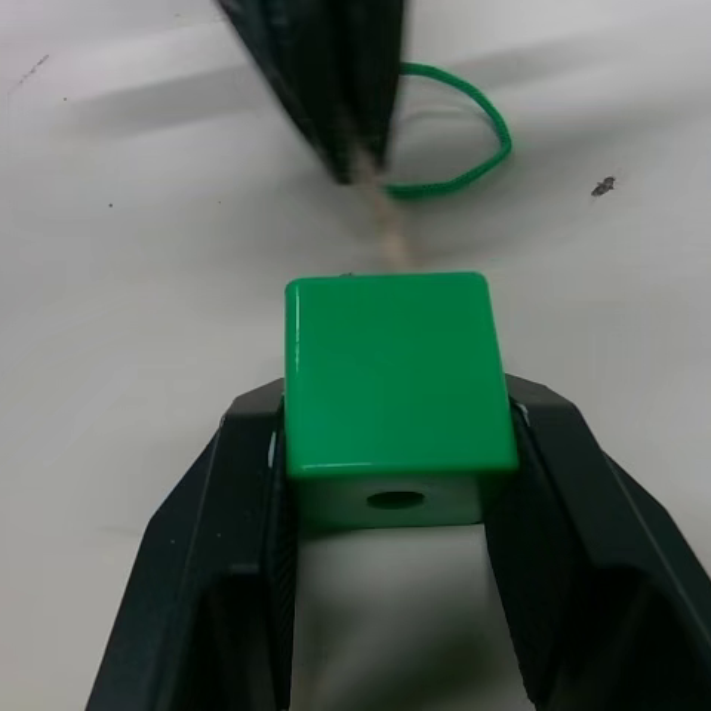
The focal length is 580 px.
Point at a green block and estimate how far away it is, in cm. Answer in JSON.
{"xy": [397, 388], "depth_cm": 6.8}
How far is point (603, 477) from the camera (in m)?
0.064
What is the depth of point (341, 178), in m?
0.098
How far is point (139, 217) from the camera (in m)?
0.126
